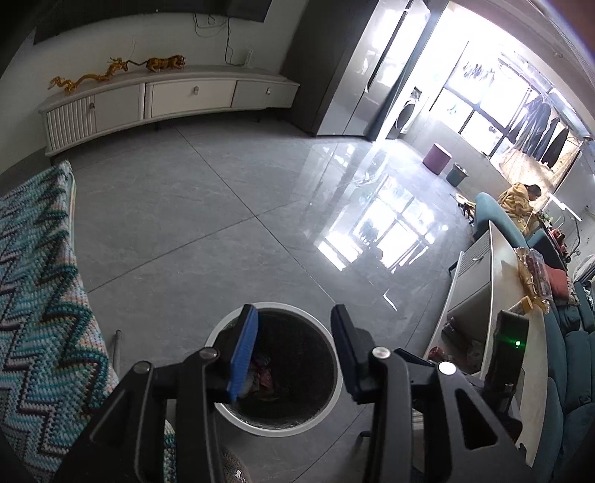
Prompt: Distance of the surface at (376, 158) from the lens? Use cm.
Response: 190.3 cm, roughly.

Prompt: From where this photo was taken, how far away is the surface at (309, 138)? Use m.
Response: Looks like 1.648 m.

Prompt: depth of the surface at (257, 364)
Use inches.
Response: 18.8 in.

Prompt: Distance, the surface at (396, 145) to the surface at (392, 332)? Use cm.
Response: Roughly 272.0 cm in a straight line.

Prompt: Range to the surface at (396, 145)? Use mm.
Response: It's 2631 mm away.

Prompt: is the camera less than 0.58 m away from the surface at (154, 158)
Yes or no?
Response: no

